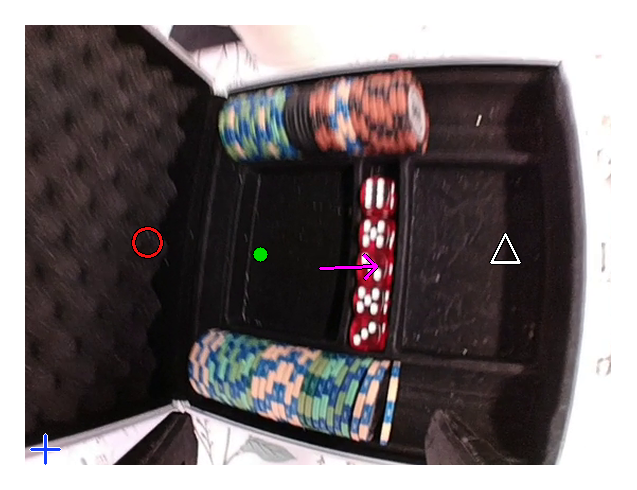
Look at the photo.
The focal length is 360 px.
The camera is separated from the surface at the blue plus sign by 0.10 m.
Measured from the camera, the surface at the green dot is 0.21 m away.
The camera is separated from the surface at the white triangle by 0.16 m.
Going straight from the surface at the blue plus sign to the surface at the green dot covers 0.16 m.
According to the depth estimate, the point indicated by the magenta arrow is 0.17 m from the camera.
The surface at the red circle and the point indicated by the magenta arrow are 0.12 m apart.
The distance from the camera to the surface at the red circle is 0.18 m.
